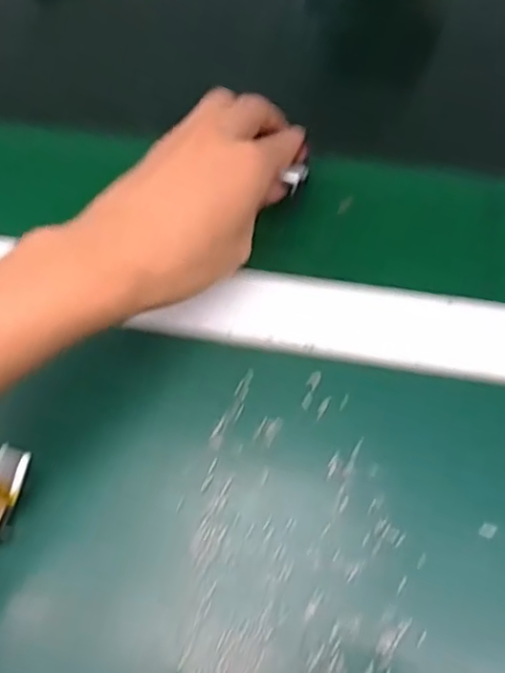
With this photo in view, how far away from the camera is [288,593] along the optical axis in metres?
0.273

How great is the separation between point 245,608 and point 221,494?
49 mm

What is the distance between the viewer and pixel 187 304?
0.333m

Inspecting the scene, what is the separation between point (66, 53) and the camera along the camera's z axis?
25.79 inches

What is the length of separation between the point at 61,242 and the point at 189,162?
6.6 cm

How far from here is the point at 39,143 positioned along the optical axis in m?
0.511

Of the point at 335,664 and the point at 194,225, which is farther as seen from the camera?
the point at 194,225

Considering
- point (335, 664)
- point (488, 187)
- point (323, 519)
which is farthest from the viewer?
point (488, 187)

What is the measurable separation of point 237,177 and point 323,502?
152 millimetres

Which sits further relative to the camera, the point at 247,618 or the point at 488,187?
the point at 488,187

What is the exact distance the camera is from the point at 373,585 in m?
0.270

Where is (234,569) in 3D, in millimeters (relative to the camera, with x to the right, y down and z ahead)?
(-7, 100, 279)

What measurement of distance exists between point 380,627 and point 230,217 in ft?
0.617

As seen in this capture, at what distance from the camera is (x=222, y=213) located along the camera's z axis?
0.964 feet

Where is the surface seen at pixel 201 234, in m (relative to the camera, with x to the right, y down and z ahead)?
(-0.023, -0.046, 0.292)

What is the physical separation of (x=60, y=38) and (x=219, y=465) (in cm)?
52.9

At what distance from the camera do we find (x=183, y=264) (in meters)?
0.290

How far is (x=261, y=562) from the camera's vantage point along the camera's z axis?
0.279m

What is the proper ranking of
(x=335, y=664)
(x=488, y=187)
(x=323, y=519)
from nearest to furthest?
1. (x=335, y=664)
2. (x=323, y=519)
3. (x=488, y=187)

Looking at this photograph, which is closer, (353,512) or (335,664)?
(335,664)

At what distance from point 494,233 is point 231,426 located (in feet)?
0.680

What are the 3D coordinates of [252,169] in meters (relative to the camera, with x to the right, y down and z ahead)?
(0.000, -0.078, 0.298)

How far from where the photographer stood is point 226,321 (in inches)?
13.16
